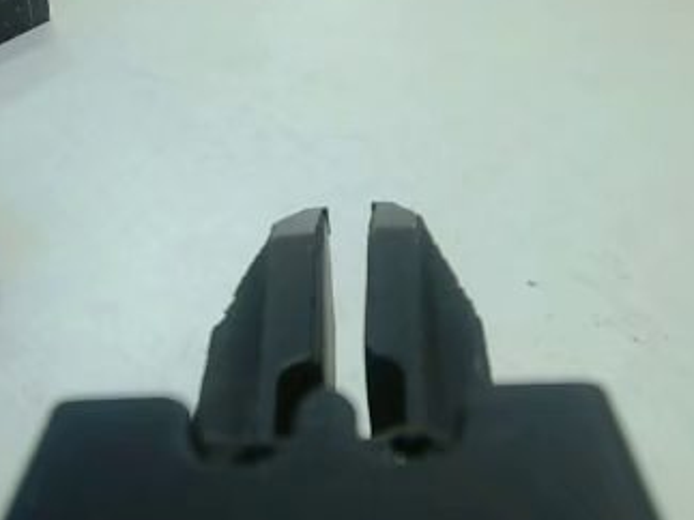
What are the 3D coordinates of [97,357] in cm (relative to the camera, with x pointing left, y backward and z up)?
(6.6, -16.9, -2.6)

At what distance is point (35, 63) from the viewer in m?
0.25

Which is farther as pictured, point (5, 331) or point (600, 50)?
point (600, 50)

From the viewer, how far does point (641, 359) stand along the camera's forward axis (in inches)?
8.25

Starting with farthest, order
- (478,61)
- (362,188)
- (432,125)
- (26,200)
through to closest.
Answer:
(478,61) > (432,125) > (362,188) > (26,200)

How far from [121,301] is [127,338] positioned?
1.3 centimetres

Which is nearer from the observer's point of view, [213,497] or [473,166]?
[213,497]

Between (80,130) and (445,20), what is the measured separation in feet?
0.69

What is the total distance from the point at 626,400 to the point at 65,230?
0.591 ft

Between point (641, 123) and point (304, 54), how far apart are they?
171 mm

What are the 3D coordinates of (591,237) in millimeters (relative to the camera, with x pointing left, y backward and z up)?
(-95, -248, 9)

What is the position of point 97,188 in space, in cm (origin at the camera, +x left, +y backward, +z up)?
(8.3, -21.2, 2.4)

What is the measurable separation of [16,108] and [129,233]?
2.94 inches

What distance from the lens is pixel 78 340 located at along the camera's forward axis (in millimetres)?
172

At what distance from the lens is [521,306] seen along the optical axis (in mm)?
215

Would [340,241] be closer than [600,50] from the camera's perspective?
Yes

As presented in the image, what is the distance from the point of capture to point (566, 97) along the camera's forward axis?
1.048 ft

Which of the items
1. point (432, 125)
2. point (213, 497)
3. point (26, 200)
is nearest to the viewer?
point (213, 497)

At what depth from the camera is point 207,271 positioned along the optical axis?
0.647ft

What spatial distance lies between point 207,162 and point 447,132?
0.352 feet

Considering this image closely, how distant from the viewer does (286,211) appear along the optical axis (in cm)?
22.3

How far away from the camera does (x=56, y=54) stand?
0.841 ft

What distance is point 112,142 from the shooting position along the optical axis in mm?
228
